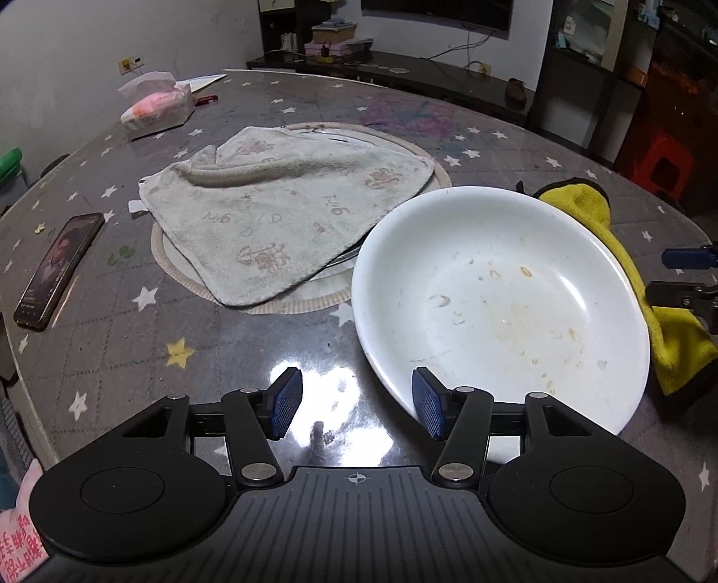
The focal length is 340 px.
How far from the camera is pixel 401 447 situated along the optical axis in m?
0.185

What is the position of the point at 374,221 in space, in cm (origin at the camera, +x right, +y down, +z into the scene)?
(1.6, -6.7, 30.5)

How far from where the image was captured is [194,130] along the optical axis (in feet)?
1.476

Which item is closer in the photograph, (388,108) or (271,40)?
(388,108)

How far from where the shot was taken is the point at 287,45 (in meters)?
2.031

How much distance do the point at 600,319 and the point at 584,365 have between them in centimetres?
4.6

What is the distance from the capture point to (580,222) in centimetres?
24.6

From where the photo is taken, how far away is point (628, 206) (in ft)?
1.115

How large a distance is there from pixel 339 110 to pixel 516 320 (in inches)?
16.22

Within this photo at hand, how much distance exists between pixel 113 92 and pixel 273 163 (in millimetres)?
1925

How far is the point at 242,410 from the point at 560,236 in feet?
0.912

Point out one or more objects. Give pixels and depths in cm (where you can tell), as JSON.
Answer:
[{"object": "white bowl", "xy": [498, 305], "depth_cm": 24.1}, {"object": "phone", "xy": [59, 264]}, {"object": "bench", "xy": [215, 340], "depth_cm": 23.0}, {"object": "gray towel", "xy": [278, 211], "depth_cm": 31.8}]

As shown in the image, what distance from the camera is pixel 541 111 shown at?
1635mm

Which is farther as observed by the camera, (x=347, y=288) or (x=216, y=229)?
(x=216, y=229)

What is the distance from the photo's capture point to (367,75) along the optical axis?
67.06 inches

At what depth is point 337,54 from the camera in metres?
1.831

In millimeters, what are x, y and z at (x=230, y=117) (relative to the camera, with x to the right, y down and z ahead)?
(-208, -291, 470)

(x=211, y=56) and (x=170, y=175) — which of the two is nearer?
(x=170, y=175)
